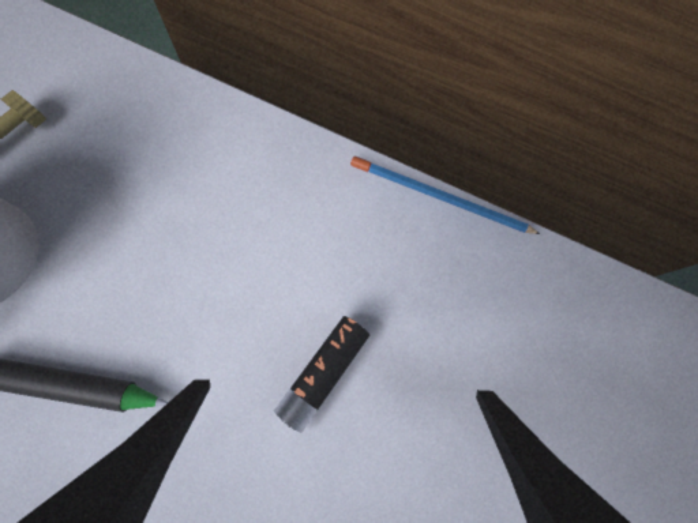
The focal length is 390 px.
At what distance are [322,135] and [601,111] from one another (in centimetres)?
43.7

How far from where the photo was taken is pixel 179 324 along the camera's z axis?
248 mm

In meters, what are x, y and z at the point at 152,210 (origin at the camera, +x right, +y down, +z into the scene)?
(-0.136, -0.035, 0.268)

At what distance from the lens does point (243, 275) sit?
0.26 meters

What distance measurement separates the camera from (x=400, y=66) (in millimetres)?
600

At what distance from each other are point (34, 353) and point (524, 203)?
2.543 ft

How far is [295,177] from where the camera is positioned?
283 millimetres

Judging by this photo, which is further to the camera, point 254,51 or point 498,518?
point 254,51

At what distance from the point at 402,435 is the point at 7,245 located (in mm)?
262

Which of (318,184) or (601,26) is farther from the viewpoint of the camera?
(601,26)

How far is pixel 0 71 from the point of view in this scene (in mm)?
289

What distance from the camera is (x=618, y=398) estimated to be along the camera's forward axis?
256 mm

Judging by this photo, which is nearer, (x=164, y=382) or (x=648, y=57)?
(x=164, y=382)

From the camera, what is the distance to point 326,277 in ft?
0.87

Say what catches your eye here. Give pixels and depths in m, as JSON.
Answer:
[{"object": "pencil", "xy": [442, 195], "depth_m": 0.280}, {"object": "marker", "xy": [74, 387], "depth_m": 0.217}, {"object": "battery", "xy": [321, 375], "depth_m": 0.226}]

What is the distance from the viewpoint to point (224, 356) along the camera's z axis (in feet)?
0.80

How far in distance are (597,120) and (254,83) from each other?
627 mm

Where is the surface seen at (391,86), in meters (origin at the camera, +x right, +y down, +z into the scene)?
(0.071, -0.291, 0.645)
